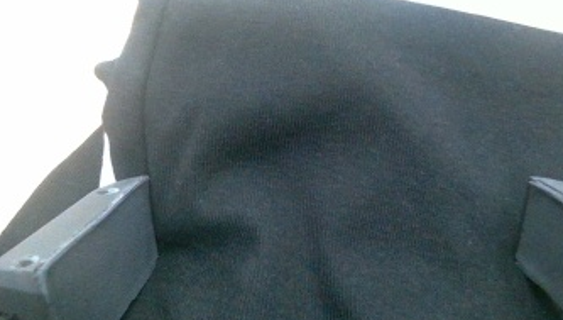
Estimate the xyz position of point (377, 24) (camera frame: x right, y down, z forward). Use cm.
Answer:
(2.6, -3.6, 9.6)

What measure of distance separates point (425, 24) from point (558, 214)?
57 millimetres

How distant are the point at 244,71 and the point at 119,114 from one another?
0.111ft

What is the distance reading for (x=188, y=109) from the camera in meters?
0.09

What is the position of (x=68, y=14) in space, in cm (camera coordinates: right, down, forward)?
(-8.5, -5.8, 15.2)

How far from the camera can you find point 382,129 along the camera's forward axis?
0.09 meters

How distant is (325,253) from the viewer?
0.275 feet

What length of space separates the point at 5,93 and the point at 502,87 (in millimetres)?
159

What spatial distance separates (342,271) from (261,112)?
42 mm

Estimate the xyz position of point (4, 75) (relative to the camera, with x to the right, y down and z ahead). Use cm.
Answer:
(-9.9, -3.0, 13.7)

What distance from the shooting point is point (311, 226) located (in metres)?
0.09

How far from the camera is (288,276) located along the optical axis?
82 millimetres

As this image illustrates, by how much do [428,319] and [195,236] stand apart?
0.06 metres

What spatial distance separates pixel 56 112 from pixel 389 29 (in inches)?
4.34

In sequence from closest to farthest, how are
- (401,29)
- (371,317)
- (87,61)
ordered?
(371,317) < (401,29) < (87,61)

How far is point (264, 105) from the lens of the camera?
0.09 metres

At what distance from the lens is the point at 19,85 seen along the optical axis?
5.28 inches

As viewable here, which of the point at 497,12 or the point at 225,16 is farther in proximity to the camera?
the point at 497,12

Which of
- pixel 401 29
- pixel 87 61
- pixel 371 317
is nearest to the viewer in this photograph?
pixel 371 317

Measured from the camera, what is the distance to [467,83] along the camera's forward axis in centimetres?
9.6

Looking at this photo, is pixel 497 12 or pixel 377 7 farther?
pixel 497 12

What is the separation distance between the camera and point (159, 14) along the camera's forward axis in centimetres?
9.9
